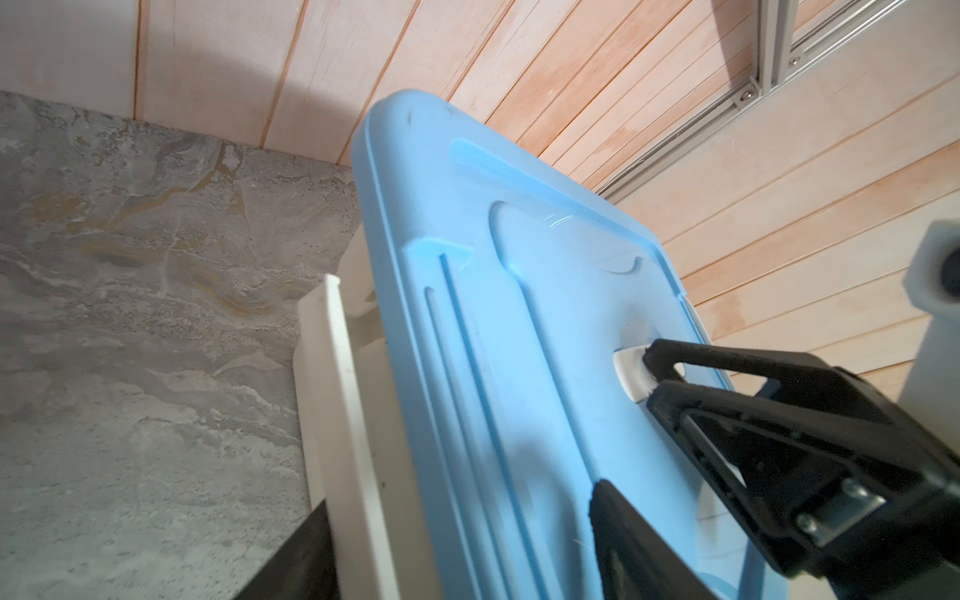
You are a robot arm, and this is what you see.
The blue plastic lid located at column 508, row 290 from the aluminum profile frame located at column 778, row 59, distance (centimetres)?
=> 61.5
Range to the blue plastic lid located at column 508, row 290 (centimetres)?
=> 12.3
